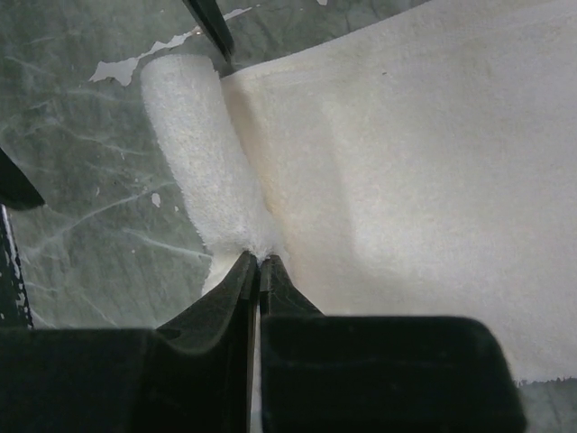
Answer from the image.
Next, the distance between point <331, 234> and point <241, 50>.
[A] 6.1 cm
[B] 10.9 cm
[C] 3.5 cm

B

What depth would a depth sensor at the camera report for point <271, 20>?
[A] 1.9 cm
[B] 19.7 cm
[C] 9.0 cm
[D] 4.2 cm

B

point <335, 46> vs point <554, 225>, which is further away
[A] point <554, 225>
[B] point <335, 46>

B

